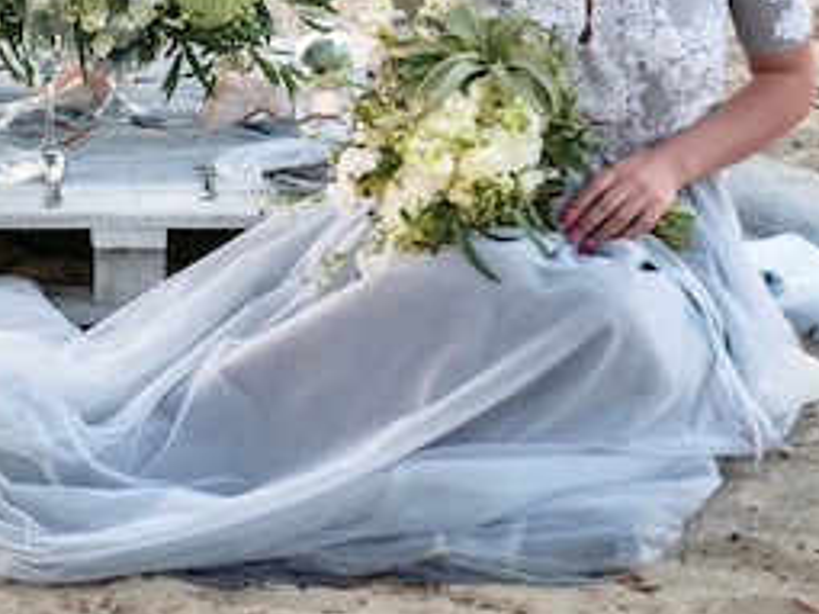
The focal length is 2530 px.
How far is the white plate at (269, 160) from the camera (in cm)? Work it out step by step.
Endpoints: (212, 174), (328, 151)
Real span: about 24.6 cm
Span in pixels = sqrt((328 - 212)^2 + (174 - 151)^2) = 118 px
Distance from the camera = focal length * real span / span in pixels = 2530 * 24.6 / 118 = 527.4 cm
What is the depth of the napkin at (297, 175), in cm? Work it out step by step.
Endpoints: (264, 179), (331, 167)
Real span: about 13.7 cm
Span in pixels = sqrt((331 - 264)^2 + (179 - 167)^2) = 68 px
Distance from the camera = focal length * real span / span in pixels = 2530 * 13.7 / 68 = 509.7 cm
